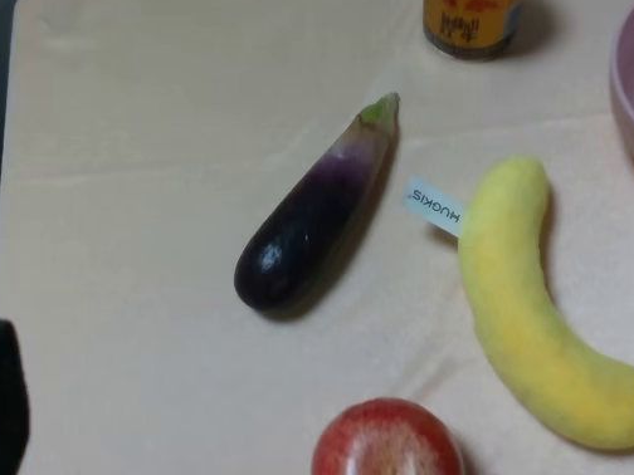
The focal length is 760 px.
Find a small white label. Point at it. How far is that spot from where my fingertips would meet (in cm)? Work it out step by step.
Where the fingertips would meet: at (329, 363), depth ≈ 12.4 cm
Small white label: at (434, 206), depth ≈ 41.4 cm
Forward = object depth - fingertip depth = 41.4 - 12.4 = 29.0 cm
Right of the fingertips ≈ 6.5 cm
Down from the fingertips ≈ -1.4 cm
Total distance = √(forward² + right² + down²) = √(29.0² + 6.5² + (-1.4)²) = 29.8 cm
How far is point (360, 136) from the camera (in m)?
0.44
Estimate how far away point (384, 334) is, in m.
0.42
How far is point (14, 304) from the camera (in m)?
0.45
